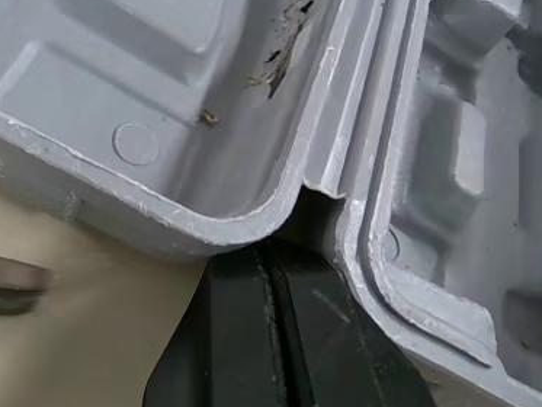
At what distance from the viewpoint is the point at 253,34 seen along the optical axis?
0.382 feet

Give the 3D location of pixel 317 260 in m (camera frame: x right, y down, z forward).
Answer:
(0.007, 0.008, 0.083)

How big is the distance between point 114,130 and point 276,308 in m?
0.042

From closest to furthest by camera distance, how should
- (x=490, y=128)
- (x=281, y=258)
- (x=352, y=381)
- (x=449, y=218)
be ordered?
(x=352, y=381), (x=281, y=258), (x=449, y=218), (x=490, y=128)

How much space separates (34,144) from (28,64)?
0.033 meters

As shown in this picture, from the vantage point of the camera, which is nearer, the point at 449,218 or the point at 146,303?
the point at 146,303

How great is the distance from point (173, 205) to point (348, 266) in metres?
0.025

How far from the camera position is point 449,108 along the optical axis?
0.123 m

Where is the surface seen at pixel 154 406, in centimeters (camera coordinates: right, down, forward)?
(-1.3, 2.2, 6.1)

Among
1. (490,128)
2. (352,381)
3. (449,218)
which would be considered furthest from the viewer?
(490,128)

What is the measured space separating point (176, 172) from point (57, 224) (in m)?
0.022

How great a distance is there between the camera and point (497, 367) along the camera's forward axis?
8.5cm

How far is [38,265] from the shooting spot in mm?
84

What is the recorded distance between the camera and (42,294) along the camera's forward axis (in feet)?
0.269

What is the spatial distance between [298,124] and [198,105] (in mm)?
26

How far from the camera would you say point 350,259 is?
78 millimetres

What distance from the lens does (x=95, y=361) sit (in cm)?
8.5

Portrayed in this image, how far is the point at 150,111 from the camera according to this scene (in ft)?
0.325

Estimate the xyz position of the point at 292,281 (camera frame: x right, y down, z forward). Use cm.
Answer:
(0.3, 1.0, 7.7)

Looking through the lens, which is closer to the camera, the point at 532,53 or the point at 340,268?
the point at 340,268

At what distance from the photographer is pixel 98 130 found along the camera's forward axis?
0.092 meters

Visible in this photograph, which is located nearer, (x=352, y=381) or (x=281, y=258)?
(x=352, y=381)

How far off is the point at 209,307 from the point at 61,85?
0.047m
